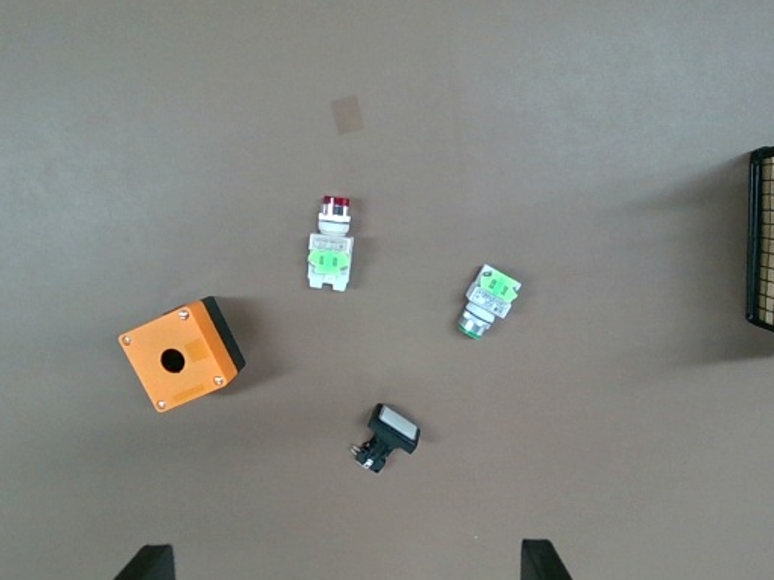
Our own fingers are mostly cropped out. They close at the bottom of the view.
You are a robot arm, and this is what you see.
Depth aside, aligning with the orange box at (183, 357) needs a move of 0.170 m to the left and 0.011 m up.
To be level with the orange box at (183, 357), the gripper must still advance 0.350 m.
